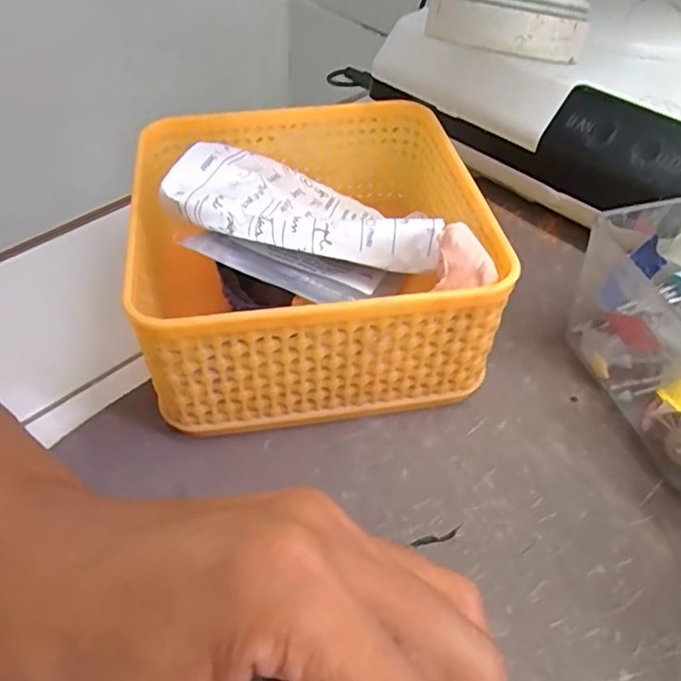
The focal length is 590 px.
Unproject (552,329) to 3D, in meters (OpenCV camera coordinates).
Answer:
(0.095, -0.005, 0.265)

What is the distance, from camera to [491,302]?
7.67 inches

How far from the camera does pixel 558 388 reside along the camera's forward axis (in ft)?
0.804

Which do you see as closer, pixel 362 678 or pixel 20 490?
pixel 362 678

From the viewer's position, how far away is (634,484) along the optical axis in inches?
8.52

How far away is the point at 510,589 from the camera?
0.191 meters

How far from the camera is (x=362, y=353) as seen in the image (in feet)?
0.662

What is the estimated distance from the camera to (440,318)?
194mm

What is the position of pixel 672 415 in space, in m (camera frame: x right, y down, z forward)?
(0.117, 0.026, 0.209)

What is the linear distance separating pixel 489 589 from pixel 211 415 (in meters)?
0.111

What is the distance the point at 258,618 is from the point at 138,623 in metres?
0.026

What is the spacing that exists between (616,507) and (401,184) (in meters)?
0.178

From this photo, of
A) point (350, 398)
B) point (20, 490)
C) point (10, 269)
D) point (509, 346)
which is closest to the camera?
point (20, 490)

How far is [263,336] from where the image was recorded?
18.6cm

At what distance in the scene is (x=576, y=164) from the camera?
0.281m

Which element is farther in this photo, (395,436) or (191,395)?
(395,436)

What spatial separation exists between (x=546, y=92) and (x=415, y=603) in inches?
9.78

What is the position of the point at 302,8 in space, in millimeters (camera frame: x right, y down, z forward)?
(-36, -312, 551)

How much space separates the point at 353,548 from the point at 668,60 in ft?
0.983

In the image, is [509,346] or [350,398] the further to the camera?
[509,346]

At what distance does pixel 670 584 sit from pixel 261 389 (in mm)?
149

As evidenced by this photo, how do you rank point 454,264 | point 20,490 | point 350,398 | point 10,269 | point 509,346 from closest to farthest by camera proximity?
point 20,490 < point 454,264 < point 350,398 < point 509,346 < point 10,269

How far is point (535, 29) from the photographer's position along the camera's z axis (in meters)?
0.208
